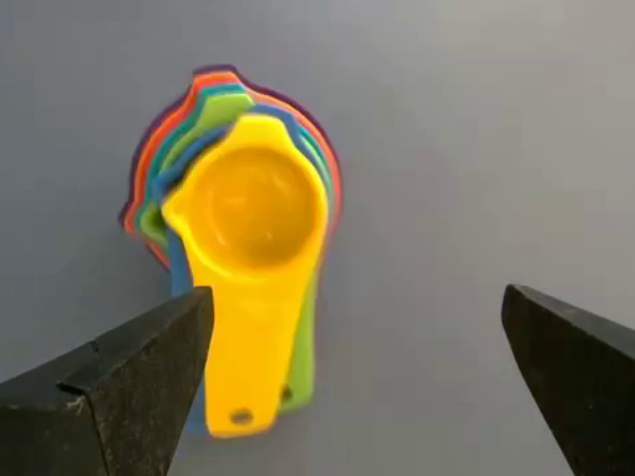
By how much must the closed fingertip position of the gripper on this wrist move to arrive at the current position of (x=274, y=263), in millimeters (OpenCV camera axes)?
(-27, -10, 32)

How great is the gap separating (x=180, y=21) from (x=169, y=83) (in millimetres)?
40

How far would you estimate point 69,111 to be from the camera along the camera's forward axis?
220 mm

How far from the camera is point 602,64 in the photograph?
0.30m

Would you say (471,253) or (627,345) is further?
(471,253)

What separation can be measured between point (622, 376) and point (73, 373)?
0.09 metres

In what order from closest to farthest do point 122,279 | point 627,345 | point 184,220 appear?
point 627,345, point 184,220, point 122,279

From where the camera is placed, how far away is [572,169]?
27.4cm

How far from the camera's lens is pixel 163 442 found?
82 mm

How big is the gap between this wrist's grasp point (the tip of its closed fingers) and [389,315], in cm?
12.4

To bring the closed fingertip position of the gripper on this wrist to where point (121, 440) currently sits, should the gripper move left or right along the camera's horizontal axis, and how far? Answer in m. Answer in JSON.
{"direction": "left", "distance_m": 0.043}

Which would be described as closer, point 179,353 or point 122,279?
point 179,353

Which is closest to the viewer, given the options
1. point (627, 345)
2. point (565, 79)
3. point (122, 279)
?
point (627, 345)

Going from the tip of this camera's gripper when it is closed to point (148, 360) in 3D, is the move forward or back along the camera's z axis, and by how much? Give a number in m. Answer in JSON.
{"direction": "back", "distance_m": 0.034}

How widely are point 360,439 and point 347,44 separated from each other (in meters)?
0.22

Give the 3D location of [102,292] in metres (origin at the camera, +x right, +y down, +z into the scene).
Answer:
(-0.100, 0.026, 0.204)

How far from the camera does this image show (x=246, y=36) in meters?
0.25

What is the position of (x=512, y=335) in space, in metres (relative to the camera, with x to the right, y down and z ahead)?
(0.047, 0.023, 0.104)

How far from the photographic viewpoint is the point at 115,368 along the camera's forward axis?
0.07 meters

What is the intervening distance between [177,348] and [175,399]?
10mm

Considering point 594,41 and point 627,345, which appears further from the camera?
point 594,41

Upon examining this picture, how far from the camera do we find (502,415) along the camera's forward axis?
228 mm

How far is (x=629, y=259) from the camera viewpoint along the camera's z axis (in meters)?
0.27

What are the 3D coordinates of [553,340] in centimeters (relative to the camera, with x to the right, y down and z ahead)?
(4.8, 2.1, 8.7)

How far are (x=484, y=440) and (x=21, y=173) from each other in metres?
0.27

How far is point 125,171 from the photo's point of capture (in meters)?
0.22
